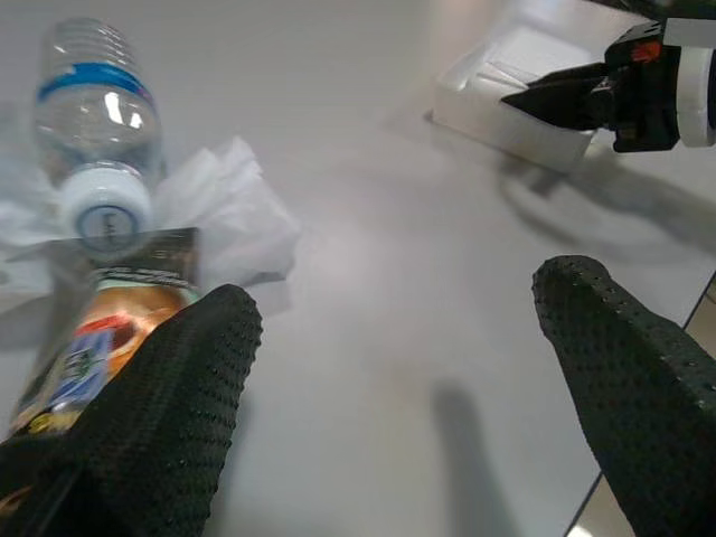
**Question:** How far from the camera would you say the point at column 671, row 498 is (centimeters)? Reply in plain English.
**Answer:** The camera sees the point at column 671, row 498 at a depth of 6.1cm.

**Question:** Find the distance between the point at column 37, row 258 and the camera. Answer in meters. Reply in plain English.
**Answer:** Seen from the camera, the point at column 37, row 258 lies at a depth of 0.155m.

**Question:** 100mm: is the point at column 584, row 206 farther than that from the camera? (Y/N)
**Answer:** Y

